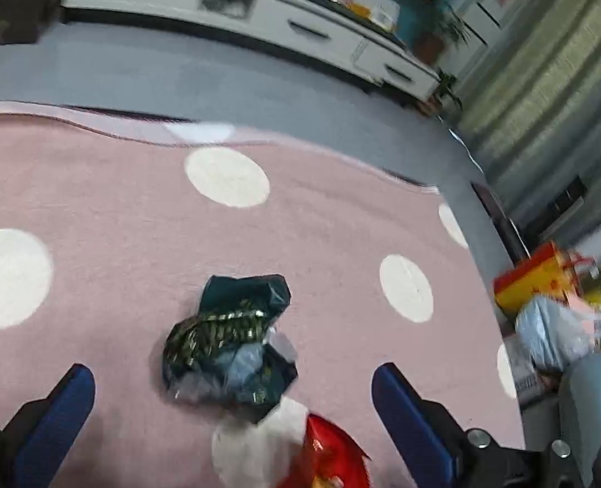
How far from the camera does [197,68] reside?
1.150m

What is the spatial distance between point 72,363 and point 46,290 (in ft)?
0.146

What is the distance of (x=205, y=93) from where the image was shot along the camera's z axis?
41.80 inches

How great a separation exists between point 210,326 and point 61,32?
1535mm

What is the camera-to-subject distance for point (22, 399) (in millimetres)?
110

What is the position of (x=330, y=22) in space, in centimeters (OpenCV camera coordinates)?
(19.6, -106.1, 139.4)

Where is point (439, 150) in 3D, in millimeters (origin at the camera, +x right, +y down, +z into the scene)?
(859, -569, 1899)

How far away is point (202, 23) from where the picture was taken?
124.5 cm

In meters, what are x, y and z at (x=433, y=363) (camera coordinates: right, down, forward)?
(0.117, 0.097, 0.265)

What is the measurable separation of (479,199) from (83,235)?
205.3 centimetres

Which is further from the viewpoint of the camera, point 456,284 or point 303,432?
point 456,284

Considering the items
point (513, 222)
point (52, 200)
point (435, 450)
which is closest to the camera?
point (435, 450)

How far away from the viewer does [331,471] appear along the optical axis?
0.424ft

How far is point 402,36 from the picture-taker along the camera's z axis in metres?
1.767

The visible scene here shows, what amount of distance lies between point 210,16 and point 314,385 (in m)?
1.548

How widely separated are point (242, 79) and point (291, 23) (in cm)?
44.3

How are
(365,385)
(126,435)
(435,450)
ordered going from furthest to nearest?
1. (365,385)
2. (126,435)
3. (435,450)

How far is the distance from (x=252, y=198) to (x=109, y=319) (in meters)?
0.144

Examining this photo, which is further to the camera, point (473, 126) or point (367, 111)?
point (473, 126)

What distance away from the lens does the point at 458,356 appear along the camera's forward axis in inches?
11.32

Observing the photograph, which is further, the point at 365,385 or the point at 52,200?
the point at 365,385

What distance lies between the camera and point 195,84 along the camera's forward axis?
1072mm

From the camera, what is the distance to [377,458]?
0.191 meters
